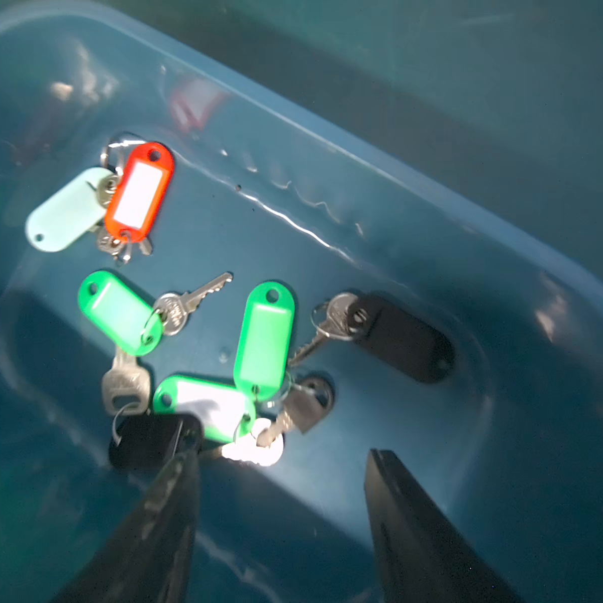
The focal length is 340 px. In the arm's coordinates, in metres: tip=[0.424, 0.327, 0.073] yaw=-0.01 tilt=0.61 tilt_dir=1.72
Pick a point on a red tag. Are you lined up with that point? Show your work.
Red tag: at (149, 170)
Where the gripper would land, going straight down: (298, 435)
Error right in the image ≈ -0.069 m
Error up in the image ≈ 0.111 m
Image right, in the arm's axes = (cos(yaw), sin(yaw)) = (cos(-0.01), sin(-0.01)) = (1.000, -0.010)
Image up, in the arm's axes = (-sin(yaw), cos(yaw)) = (0.010, 1.000)
Move = error right × image right + error up × image up = -0.069 × (1.000, -0.010) + 0.111 × (0.010, 1.000) = (-0.068, 0.112) m
Goal = tip + move = (0.424, 0.327) + (-0.068, 0.112) = (0.356, 0.439) m
Length of the move = √((-0.068)² + 0.112²) = 0.131 m
Lined up (within 0.02 m)? 0.131 ≥ 0.02, so no
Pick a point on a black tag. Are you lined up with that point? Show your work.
Black tag: at (400, 340)
Where the gripper would land, going straight down: (298, 435)
Error right in the image ≈ 0.044 m
Error up in the image ≈ 0.039 m
Image right, in the arm's axes = (cos(yaw), sin(yaw)) = (cos(-0.01), sin(-0.01)) = (1.000, -0.010)
Image up, in the arm's axes = (-sin(yaw), cos(yaw)) = (0.010, 1.000)
Move = error right × image right + error up × image up = 0.044 × (1.000, -0.010) + 0.039 × (0.010, 1.000) = (0.044, 0.039) m
Goal = tip + move = (0.424, 0.327) + (0.044, 0.039) = (0.468, 0.366) m
Length of the move = √(0.044² + 0.039²) = 0.059 m
Lined up (within 0.02 m)? 0.059 ≥ 0.02, so no
